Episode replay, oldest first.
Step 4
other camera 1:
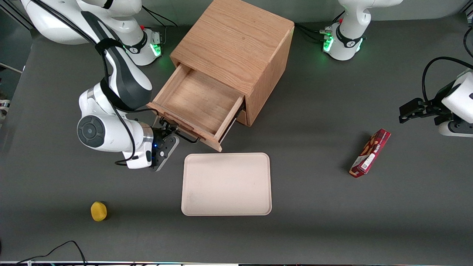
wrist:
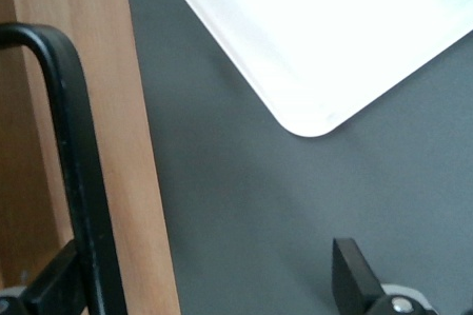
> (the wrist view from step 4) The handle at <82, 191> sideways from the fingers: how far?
3.7 centimeters to the left
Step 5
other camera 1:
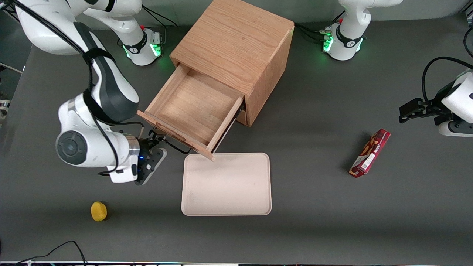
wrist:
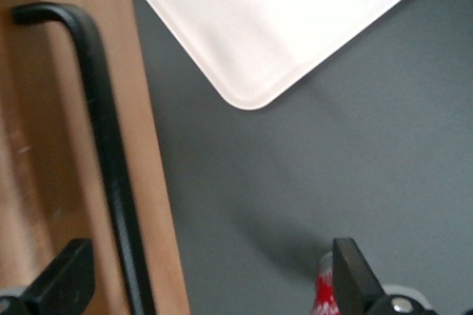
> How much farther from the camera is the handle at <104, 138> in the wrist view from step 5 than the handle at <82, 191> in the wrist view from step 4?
3.2 centimeters
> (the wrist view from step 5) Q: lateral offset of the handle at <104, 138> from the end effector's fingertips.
4.0 centimeters to the left
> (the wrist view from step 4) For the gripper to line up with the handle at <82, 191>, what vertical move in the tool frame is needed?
3.1 centimeters up
